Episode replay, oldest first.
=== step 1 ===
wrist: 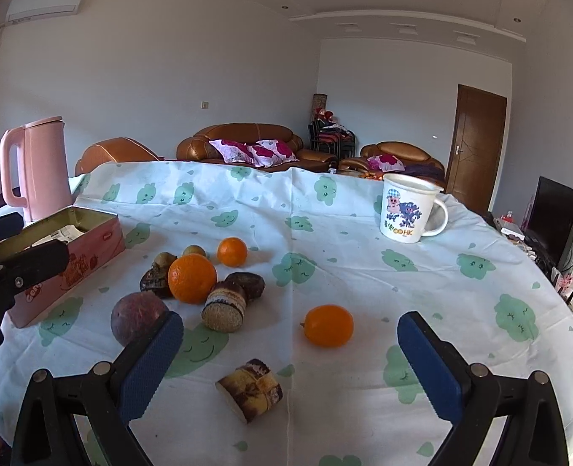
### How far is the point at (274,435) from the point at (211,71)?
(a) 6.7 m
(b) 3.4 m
b

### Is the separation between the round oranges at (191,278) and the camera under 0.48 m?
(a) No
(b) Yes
b

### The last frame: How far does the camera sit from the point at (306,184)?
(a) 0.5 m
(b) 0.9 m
a

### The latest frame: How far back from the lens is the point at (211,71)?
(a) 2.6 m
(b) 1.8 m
a

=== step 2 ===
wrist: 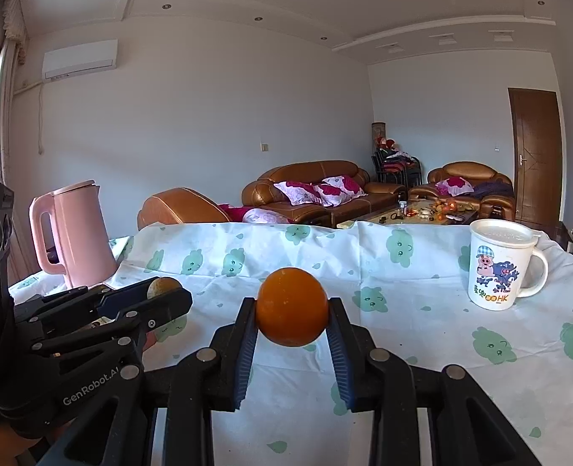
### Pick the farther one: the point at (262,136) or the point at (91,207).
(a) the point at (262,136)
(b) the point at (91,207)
a

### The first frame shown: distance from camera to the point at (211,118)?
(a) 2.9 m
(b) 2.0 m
a

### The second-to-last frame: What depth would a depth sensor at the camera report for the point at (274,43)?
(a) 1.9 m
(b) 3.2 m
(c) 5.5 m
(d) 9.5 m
b

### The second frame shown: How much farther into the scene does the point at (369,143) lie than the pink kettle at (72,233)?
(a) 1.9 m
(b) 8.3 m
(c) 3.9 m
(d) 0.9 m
c

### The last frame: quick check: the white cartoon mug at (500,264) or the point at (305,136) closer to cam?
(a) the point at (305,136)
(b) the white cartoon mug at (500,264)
b

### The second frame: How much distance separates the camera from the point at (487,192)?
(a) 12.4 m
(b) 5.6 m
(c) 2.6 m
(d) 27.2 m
c

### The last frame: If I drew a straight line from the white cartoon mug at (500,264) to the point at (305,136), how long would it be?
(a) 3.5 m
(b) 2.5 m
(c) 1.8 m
a

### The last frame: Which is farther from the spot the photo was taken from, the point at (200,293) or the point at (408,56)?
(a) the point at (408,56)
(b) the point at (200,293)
a

